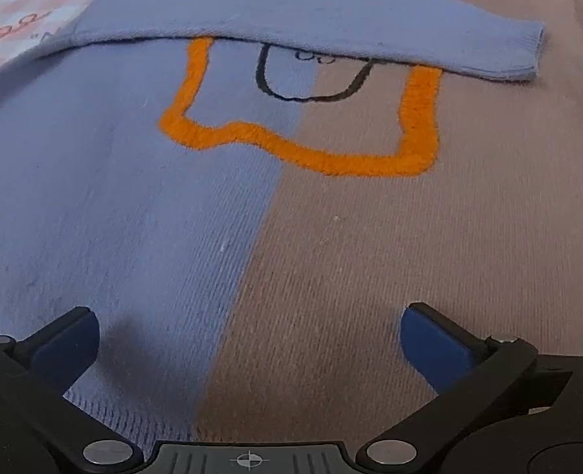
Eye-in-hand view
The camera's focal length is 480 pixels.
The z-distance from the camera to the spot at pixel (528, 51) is 24.4 cm.
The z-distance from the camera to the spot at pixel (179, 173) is 20.1 cm.
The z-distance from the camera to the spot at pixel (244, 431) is 13.7 cm.
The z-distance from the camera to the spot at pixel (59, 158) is 21.5 cm.
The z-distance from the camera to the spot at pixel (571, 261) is 16.6 cm.
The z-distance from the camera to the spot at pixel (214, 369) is 14.8 cm.
